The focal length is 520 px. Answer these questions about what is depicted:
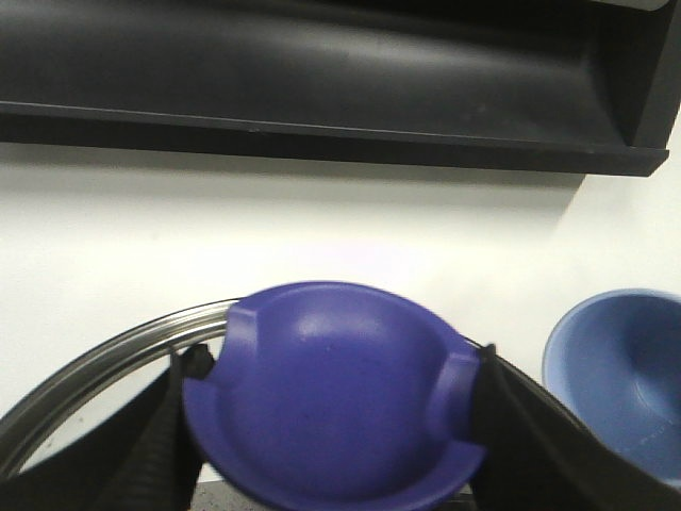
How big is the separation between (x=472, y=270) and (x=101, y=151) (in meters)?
0.32

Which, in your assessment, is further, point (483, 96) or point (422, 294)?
point (422, 294)

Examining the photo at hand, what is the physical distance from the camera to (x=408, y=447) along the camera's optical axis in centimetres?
10.4

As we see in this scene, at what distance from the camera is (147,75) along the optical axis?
0.31 meters

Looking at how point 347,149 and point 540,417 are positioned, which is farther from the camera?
point 347,149

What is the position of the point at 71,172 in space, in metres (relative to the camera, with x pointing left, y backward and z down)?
(0.184, -0.359, -0.040)

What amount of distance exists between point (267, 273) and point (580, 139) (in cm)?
26.0

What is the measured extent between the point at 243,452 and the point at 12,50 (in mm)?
296

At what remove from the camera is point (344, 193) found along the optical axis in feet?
1.38

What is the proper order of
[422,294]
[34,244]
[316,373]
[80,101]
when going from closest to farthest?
1. [316,373]
2. [80,101]
3. [34,244]
4. [422,294]

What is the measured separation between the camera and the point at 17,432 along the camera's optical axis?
189 mm

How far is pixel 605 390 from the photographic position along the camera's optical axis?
0.27m

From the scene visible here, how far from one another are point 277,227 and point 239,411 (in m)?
0.31

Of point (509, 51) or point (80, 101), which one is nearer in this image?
point (80, 101)

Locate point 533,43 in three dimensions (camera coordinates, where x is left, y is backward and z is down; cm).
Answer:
(-14.2, -39.0, -14.0)

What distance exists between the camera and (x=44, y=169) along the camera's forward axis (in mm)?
353

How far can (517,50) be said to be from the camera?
15.25 inches

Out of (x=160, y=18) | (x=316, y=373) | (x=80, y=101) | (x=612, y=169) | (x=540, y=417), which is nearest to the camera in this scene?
(x=540, y=417)

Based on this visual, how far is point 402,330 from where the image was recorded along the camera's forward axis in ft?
0.41

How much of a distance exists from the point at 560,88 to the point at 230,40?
0.802 feet

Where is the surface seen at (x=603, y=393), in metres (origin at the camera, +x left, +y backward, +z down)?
(-0.136, -0.273, 0.084)

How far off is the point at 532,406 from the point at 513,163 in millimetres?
319

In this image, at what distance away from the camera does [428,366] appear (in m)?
0.12
